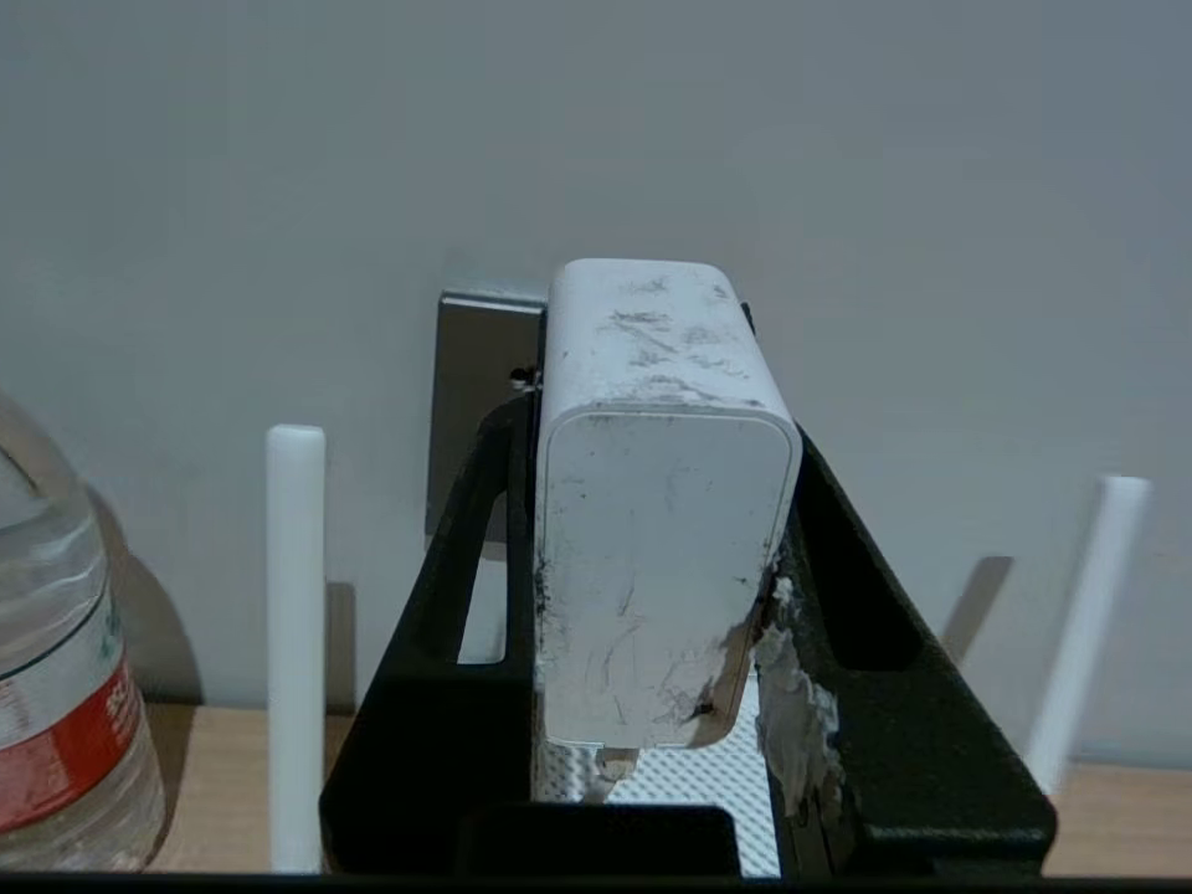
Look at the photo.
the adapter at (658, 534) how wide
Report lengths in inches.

approximately 1.1 inches

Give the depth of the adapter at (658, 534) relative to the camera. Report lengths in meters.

approximately 0.094 meters

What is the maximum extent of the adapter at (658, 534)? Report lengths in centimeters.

approximately 7.0 centimeters

